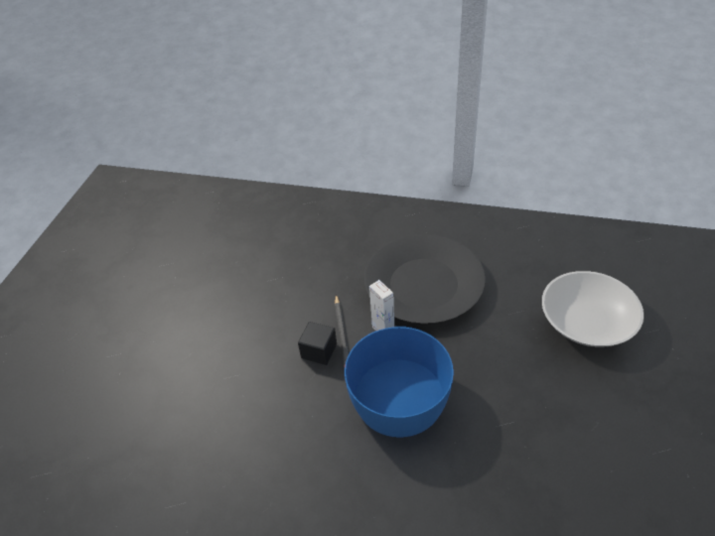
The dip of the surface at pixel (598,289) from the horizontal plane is 44°.
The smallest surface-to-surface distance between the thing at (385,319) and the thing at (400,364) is 2.7 cm.
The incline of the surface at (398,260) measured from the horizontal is 24°.
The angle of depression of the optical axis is 46°.
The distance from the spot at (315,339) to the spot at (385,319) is 9.3 cm.
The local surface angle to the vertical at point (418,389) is 90°.
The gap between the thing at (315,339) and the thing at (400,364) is 4.2 cm.
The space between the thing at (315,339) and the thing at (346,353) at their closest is 0.5 cm.
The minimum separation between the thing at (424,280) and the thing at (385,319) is 0.5 cm.
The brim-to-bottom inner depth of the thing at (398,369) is 5.6 cm.
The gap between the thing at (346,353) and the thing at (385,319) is 3.7 cm.
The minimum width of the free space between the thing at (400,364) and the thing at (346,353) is 1.3 cm.
